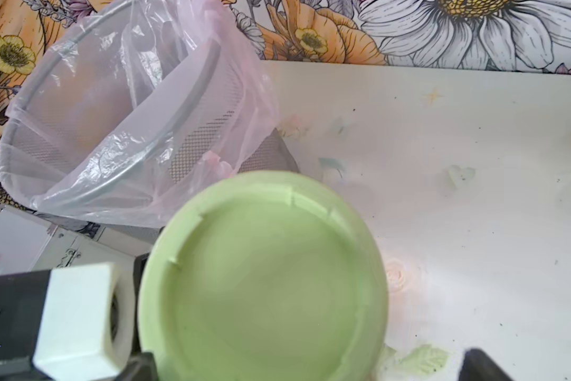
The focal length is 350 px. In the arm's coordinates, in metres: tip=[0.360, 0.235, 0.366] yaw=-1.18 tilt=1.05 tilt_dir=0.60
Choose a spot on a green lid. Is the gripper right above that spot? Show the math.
Green lid: pixel (263, 292)
Spot straight below the gripper: (328, 369)
Error right in the picture: about -0.021 m
Error up in the picture: about 0.020 m
Picture right, in the arm's axes = (cos(yaw), sin(yaw)) = (cos(-1.18), sin(-1.18)) = (0.381, -0.925)
Picture up, in the arm's axes = (-sin(yaw), cos(yaw)) = (0.925, 0.381)
Move = error right * picture right + error up * picture up = -0.021 * (0.381, -0.925) + 0.020 * (0.925, 0.381) = (0.010, 0.027) m
New position = tip + move = (0.360, 0.235) + (0.010, 0.027) = (0.370, 0.262) m
Length of the move = sqrt(0.010^2 + 0.027^2) = 0.029 m
Lined up (within 0.02 m)? 0.029 >= 0.02, so no
